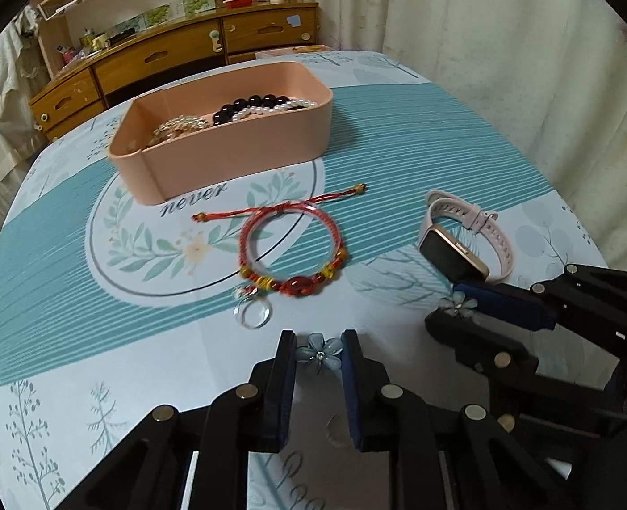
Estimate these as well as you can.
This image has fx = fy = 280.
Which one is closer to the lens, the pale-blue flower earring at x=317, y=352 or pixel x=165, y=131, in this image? pale-blue flower earring at x=317, y=352
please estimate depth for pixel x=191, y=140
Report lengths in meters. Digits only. 0.155
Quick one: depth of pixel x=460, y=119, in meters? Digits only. 0.264
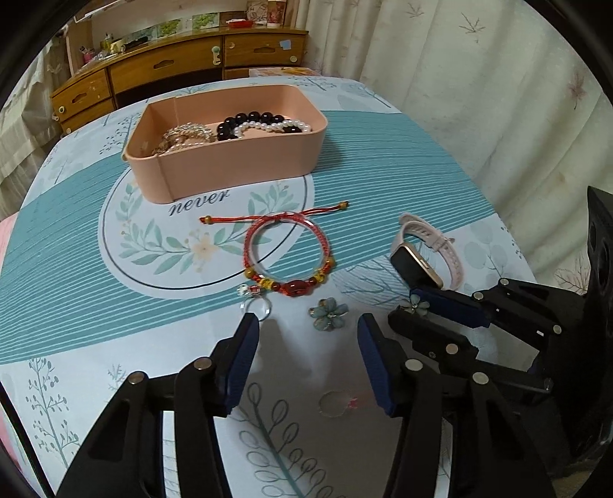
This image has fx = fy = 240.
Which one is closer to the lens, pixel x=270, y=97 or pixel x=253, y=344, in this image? pixel x=253, y=344
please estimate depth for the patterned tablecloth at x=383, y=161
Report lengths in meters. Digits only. 0.239
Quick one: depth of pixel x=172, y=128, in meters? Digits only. 0.216
